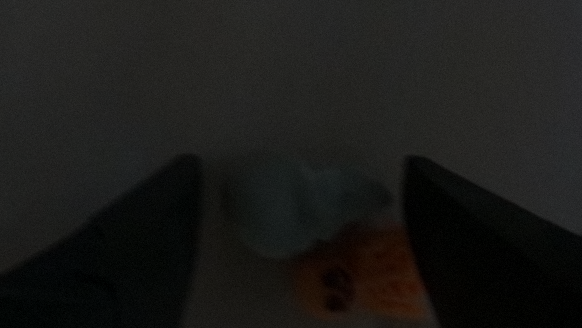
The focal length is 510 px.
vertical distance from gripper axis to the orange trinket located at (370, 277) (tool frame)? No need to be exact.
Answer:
down by 13 millimetres
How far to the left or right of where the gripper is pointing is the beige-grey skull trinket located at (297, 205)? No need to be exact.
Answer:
left by 4 millimetres
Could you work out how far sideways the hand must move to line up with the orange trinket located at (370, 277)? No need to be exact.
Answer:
right by 11 millimetres
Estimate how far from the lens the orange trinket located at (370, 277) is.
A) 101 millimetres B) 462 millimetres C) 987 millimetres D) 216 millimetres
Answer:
A
